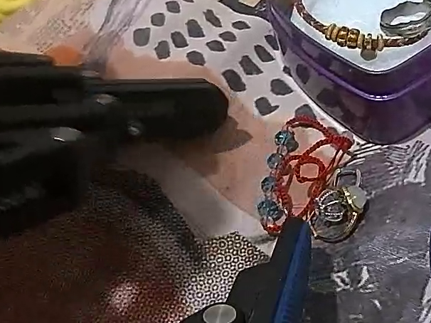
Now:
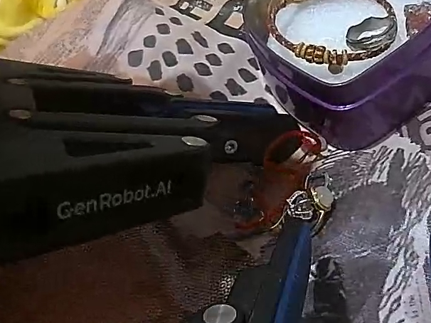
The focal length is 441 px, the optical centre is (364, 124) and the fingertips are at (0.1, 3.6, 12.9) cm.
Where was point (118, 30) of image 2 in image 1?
[123, 6]
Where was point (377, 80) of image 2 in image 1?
[415, 69]
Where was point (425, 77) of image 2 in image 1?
out of view
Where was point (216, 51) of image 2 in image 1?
[230, 29]
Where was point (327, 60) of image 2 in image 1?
[361, 45]
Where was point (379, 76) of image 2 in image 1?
[417, 65]
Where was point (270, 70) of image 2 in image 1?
[293, 50]
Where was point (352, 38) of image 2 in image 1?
[386, 23]
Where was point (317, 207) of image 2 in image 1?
[349, 209]
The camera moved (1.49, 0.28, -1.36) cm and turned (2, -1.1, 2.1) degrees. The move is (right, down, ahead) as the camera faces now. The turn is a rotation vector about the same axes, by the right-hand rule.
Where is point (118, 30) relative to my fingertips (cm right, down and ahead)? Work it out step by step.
Same point in image 1: (123, 6)
Lens distortion: too large to triangulate
Depth ≈ 20.2 cm
Right of the camera ≈ -12.9 cm
Down from the camera ≈ -4.9 cm
From the fingertips = (right, down, depth) − fingertips = (-12.9, -4.9, 20.2) − (0.1, 3.6, 12.9) = (-13.0, -8.5, 7.3) cm
Between the fingers? no
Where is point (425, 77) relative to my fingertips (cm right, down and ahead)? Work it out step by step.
Same point in image 1: out of view, so can't triangulate
Depth ≈ 17.0 cm
Right of the camera = (x − centre x) × depth / focal length = (425 − 364) × 17.0 / 441 = 2.4 cm
Down from the camera = (y − centre y) × depth / focal length = (77 − 124) × 17.0 / 441 = -1.8 cm
From the fingertips = (right, down, depth) − fingertips = (2.4, -1.8, 17.0) − (0.1, 3.6, 12.9) = (2.3, -5.4, 4.1) cm
Between the fingers? no
